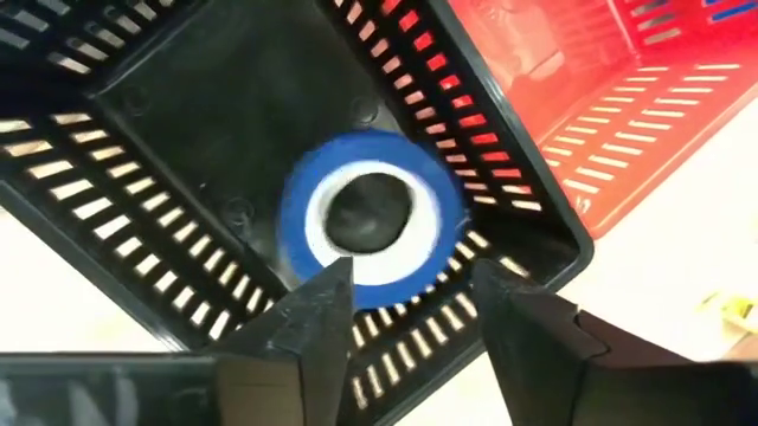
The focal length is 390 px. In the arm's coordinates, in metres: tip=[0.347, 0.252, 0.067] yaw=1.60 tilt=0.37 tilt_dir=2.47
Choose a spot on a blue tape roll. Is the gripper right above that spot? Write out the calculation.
Blue tape roll: at (368, 219)
Going straight down, the gripper lands at: (387, 262)
Gap right in the image: about -0.006 m
Gap up in the image: about 0.015 m
Image right, in the arm's axes = (cos(yaw), sin(yaw)) = (cos(1.60), sin(1.60)) = (-0.029, 1.000)
Image up, in the arm's axes = (-sin(yaw), cos(yaw)) = (-1.000, -0.029)
Move = gap right * image right + gap up * image up = -0.006 * (-0.029, 1.000) + 0.015 * (-1.000, -0.029) = (-0.015, -0.006) m
Target = tip + move = (0.347, 0.252) + (-0.015, -0.006) = (0.332, 0.246) m
Length of the move = sqrt((-0.015)^2 + (-0.006)^2) = 0.016 m
Lined up (within 0.02 m)? 0.016 < 0.02, so yes
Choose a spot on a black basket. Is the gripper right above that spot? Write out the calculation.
Black basket: at (179, 142)
Going straight down, the gripper lands at: (387, 262)
Gap right in the image: about -0.074 m
Gap up in the image: about 0.044 m
Image right, in the arm's axes = (cos(yaw), sin(yaw)) = (cos(1.60), sin(1.60)) = (-0.029, 1.000)
Image up, in the arm's axes = (-sin(yaw), cos(yaw)) = (-1.000, -0.029)
Move = gap right * image right + gap up * image up = -0.074 * (-0.029, 1.000) + 0.044 * (-1.000, -0.029) = (-0.042, -0.075) m
Target = tip + move = (0.347, 0.252) + (-0.042, -0.075) = (0.305, 0.177) m
Length of the move = sqrt((-0.042)^2 + (-0.075)^2) = 0.086 m
Lined up (within 0.02 m)? 0.086 >= 0.02, so no
